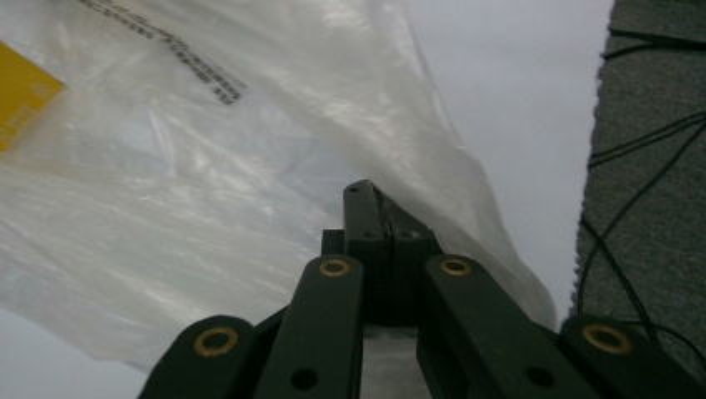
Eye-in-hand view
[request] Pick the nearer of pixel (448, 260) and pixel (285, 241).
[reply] Pixel (448, 260)
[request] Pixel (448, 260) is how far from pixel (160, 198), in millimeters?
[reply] About 112 mm
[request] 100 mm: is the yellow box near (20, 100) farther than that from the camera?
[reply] Yes
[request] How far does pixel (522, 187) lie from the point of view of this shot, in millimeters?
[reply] About 125 mm
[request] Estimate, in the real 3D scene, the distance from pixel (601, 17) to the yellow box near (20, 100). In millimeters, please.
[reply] About 243 mm
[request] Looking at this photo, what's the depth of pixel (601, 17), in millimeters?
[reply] About 141 mm
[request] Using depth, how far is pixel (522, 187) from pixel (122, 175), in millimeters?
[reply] About 151 mm
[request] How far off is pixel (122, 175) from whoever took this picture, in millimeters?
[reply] About 143 mm
